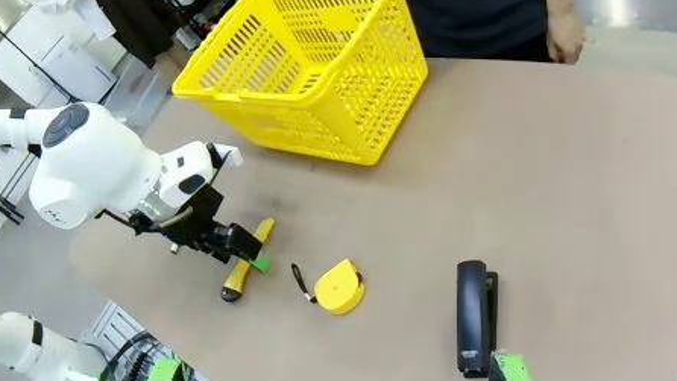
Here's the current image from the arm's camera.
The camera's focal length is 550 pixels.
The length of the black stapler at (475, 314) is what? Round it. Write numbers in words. Twelve centimetres.
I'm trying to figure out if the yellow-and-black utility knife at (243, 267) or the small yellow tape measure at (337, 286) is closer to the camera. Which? The small yellow tape measure.
